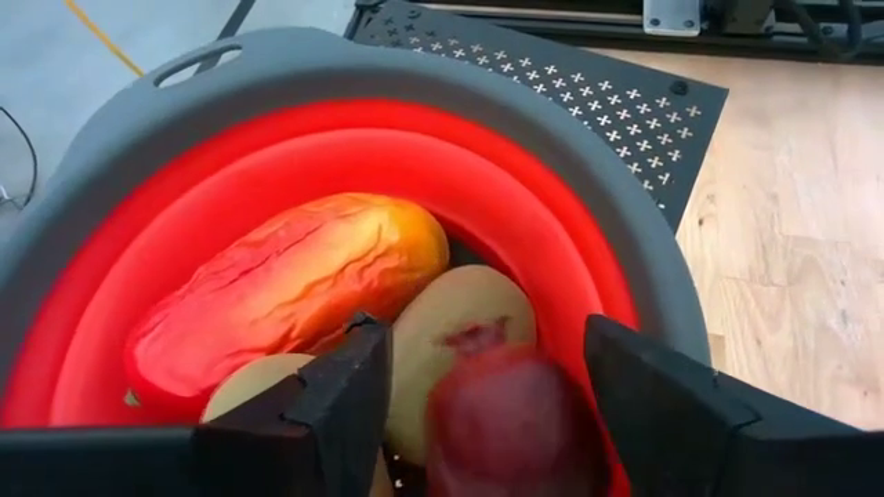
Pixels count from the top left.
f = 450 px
1. Suppose a tracker confused the two and placed the blurred dark red ball at the long red-orange fruit at pixel (289, 298)'s location. In the image, is its error toward the right or left?
1) left
2) right
1) left
2. If a vertical line swept across the image from left to right, which would it hit last: the long red-orange fruit at pixel (289, 298) or the blurred dark red ball?
1) the long red-orange fruit
2) the blurred dark red ball
2) the blurred dark red ball
3. Suppose a laser rangefinder on the camera measures both. Which reflection returns sooner, the long red-orange fruit at pixel (289, 298) or the blurred dark red ball?
1) the blurred dark red ball
2) the long red-orange fruit
1) the blurred dark red ball
4. Plotting raw top-origin pixel (x, y) centers on a standard y-up chart, which point sits nearer the chart's top, the blurred dark red ball or the long red-orange fruit at pixel (289, 298)?
1) the blurred dark red ball
2) the long red-orange fruit
1) the blurred dark red ball
